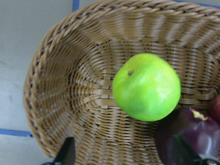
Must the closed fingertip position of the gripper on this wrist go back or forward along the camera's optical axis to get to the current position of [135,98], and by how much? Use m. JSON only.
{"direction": "forward", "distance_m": 0.026}

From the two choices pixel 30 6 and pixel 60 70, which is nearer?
pixel 60 70

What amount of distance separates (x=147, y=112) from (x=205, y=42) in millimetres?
142

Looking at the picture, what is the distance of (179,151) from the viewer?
5.05 inches

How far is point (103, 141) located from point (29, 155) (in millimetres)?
130

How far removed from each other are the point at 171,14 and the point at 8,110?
10.99 inches

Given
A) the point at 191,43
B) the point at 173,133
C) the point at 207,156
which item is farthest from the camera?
the point at 191,43

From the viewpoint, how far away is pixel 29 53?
9.89 inches

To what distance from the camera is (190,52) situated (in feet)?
0.82

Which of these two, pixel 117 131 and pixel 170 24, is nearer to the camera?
pixel 170 24

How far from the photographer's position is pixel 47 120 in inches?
8.16

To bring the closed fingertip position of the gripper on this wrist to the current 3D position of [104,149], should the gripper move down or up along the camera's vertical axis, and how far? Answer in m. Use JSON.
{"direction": "down", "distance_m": 0.049}

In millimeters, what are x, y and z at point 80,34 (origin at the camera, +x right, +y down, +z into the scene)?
(-38, -60, 200)

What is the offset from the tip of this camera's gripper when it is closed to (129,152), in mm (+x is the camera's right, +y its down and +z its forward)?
(19, 54, 96)

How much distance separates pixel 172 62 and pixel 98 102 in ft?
0.43

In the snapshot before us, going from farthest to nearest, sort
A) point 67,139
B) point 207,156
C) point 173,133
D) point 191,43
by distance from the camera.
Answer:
point 191,43
point 173,133
point 207,156
point 67,139

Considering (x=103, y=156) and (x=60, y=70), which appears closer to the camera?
(x=60, y=70)

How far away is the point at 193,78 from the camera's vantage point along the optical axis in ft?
0.84

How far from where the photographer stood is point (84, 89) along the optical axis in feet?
0.81

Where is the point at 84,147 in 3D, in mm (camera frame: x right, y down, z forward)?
(-41, 99, 243)

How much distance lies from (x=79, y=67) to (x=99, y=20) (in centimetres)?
8.0

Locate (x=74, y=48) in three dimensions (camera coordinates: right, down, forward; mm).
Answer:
(-48, -46, 214)

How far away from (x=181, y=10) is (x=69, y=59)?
15.4 cm

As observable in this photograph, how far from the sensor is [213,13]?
0.613ft

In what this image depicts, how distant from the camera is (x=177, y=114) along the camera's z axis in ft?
0.70

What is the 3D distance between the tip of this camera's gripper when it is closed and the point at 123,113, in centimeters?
10.0

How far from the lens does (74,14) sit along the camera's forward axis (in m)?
0.18
